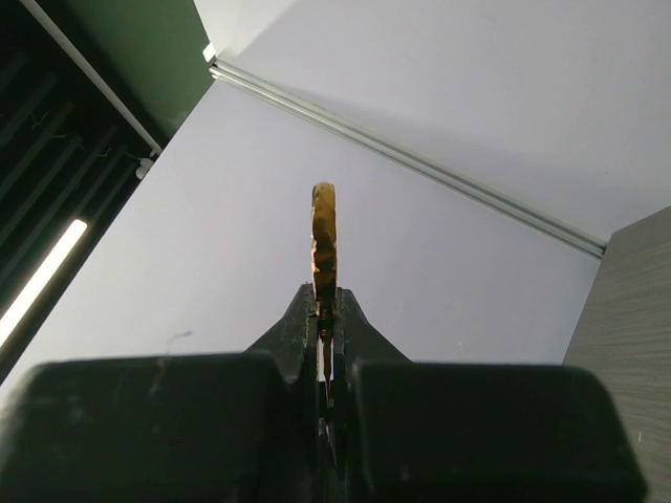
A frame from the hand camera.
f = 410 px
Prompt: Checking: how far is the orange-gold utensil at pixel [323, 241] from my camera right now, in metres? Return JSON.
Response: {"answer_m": 0.098}

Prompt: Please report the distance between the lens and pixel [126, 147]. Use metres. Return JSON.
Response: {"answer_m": 2.170}

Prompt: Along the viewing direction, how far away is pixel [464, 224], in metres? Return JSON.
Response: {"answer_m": 0.862}

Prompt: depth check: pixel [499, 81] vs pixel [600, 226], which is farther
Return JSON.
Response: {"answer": "pixel [600, 226]"}

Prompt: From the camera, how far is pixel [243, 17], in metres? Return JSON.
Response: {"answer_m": 0.749}

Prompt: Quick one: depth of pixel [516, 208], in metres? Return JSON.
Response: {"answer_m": 0.846}

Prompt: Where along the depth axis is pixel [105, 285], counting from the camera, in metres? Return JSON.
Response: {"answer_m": 0.831}

